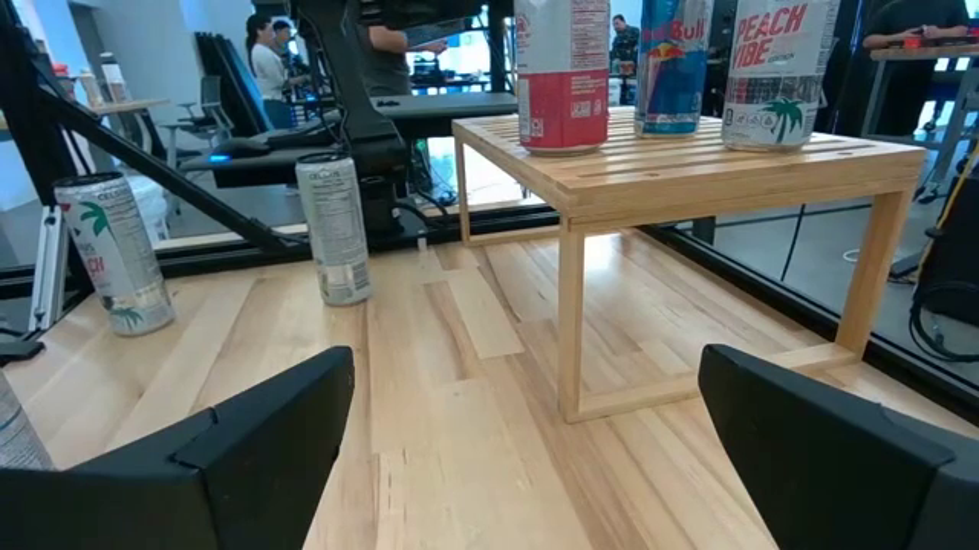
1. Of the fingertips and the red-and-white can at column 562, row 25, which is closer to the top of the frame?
The red-and-white can at column 562, row 25.
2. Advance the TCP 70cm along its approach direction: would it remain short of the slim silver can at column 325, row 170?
No.
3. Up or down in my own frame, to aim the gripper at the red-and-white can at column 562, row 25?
Up.
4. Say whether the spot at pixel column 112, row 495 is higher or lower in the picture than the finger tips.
Lower.
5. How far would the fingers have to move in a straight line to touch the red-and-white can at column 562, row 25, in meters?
0.286m.
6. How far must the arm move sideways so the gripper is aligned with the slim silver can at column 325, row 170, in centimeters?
Left by 16.7cm.
